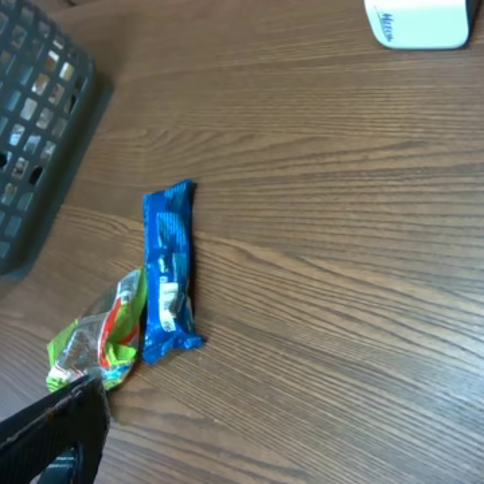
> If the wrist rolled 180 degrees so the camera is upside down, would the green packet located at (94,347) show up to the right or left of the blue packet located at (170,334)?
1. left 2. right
2.
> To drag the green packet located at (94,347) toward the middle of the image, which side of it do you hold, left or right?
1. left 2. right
2.
